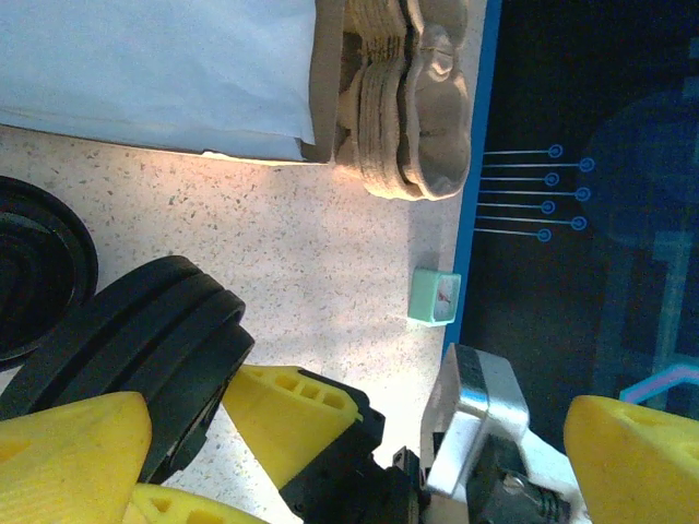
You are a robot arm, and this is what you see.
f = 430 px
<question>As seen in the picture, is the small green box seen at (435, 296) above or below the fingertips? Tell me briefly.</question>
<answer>In the picture, the small green box seen at (435, 296) is above the fingertips.</answer>
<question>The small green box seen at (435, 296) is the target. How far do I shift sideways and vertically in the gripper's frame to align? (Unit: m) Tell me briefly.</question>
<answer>The gripper should go 0.086 metres right and 0.172 metres down.</answer>
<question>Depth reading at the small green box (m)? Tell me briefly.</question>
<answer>About 0.465 metres.</answer>
